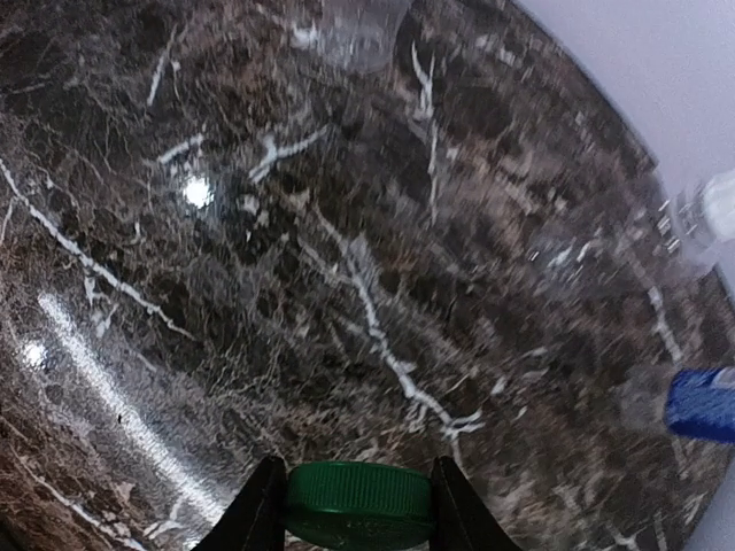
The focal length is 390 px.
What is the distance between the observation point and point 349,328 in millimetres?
262

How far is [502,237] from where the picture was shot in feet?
0.961

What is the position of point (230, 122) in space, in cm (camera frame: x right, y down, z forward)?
(-9.5, -11.6, 27.0)

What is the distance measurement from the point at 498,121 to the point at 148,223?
0.295 meters

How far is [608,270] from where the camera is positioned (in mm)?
309

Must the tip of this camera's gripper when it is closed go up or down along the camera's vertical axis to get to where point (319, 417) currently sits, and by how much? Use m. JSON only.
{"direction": "down", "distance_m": 0.041}

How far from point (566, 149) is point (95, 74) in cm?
43.2

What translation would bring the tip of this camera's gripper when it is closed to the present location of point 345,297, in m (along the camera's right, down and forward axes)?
(-0.008, -0.038, 0.171)

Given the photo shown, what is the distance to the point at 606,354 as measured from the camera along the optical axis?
295 millimetres

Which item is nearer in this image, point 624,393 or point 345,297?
point 345,297

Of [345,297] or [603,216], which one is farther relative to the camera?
[603,216]

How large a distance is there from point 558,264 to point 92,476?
0.398 metres

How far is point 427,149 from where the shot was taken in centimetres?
29.4

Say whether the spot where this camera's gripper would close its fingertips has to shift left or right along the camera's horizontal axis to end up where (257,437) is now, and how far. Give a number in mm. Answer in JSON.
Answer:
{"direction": "left", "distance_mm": 66}

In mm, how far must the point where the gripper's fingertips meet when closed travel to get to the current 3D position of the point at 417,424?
178

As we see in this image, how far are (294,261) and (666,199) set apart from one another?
1.335 ft

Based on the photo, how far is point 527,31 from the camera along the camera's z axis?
0.343m

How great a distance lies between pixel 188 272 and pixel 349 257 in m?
0.111

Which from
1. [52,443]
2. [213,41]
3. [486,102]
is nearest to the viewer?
[52,443]

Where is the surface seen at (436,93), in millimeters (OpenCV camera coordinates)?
(68, -155, 305)

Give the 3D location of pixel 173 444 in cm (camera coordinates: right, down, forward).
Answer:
(-12.3, 11.3, 22.9)

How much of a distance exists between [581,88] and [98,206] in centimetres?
46.7

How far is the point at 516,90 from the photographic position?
322mm

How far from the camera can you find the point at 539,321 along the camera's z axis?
287mm

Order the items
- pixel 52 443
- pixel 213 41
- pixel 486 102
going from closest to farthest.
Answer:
pixel 52 443, pixel 213 41, pixel 486 102

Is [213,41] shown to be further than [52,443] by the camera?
Yes

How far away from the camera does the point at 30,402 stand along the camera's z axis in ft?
0.692
